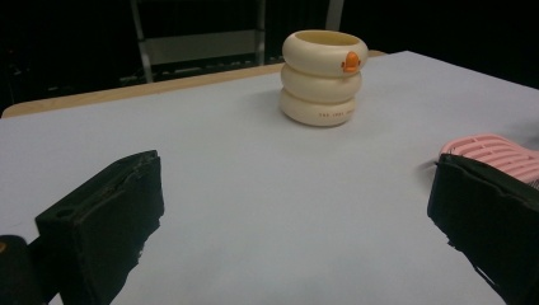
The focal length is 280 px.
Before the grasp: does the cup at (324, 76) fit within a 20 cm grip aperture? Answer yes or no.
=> Yes
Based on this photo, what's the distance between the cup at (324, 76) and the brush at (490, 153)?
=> About 18.0 cm.
